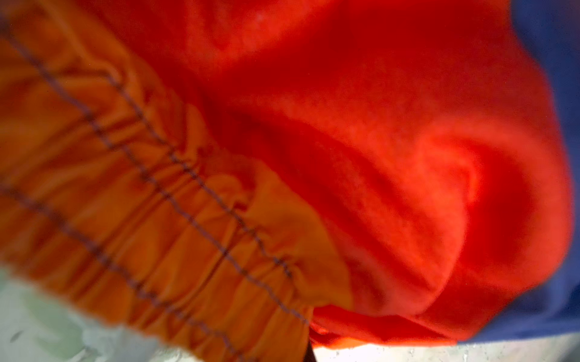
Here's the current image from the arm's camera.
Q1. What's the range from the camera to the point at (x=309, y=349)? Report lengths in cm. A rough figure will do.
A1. Somewhere near 7 cm.

